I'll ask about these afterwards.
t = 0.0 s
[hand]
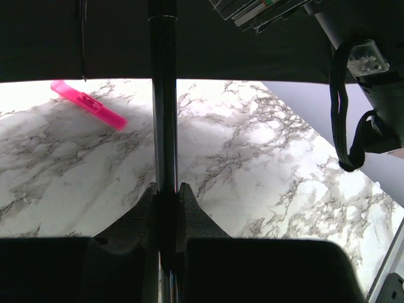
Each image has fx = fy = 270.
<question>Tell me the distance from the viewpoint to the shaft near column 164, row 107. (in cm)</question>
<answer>11.0 centimeters</answer>
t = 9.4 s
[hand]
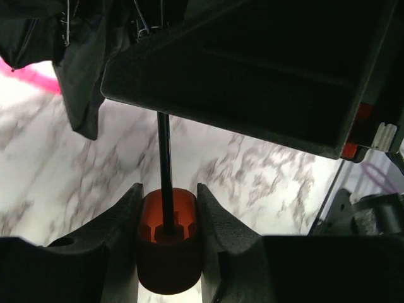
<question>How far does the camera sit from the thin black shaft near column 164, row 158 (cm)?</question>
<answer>11.4 centimeters</answer>
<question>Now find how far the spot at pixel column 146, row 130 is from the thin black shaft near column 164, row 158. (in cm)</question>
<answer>38.8 centimeters</answer>
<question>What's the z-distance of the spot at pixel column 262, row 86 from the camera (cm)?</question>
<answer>9.5 centimeters</answer>
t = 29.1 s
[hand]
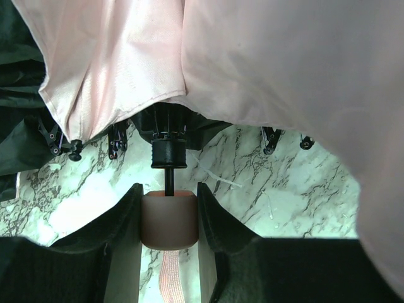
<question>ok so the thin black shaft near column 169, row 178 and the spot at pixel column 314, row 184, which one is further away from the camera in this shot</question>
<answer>The spot at pixel column 314, row 184</answer>
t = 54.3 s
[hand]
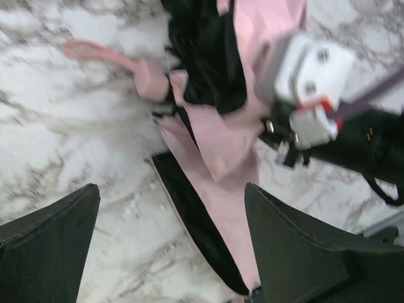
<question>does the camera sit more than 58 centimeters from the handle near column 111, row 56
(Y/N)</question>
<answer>N</answer>
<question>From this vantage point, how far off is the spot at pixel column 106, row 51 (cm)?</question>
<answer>28.3 centimeters</answer>
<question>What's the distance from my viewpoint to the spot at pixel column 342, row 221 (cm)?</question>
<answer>47.1 centimeters</answer>
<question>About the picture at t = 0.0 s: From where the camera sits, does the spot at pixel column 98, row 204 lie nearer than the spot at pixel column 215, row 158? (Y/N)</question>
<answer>Y</answer>
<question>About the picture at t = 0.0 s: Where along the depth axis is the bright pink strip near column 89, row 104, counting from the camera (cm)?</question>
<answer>50.0 centimeters</answer>
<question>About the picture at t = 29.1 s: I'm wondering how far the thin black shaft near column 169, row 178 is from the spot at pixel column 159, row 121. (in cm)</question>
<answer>2.8 centimeters</answer>
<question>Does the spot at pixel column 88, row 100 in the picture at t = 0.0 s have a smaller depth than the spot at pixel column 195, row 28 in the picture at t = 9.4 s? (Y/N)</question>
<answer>N</answer>
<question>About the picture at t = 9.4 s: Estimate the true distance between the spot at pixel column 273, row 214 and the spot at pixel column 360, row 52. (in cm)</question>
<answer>42.9 centimeters</answer>
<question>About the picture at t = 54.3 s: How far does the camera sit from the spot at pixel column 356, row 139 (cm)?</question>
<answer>21.8 centimeters</answer>
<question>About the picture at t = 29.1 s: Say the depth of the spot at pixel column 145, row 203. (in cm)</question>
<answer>11.0 centimeters</answer>
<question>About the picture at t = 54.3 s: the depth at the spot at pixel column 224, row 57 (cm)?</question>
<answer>21.0 centimeters</answer>
